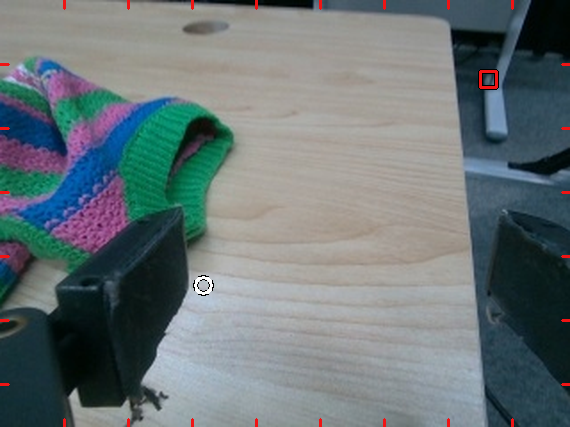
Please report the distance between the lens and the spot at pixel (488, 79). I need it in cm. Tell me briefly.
Somewhere near 151.9 cm.
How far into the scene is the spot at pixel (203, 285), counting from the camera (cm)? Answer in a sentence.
That's 16.5 cm.
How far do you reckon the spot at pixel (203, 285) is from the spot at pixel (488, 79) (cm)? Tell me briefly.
About 170.1 cm, straight-line.
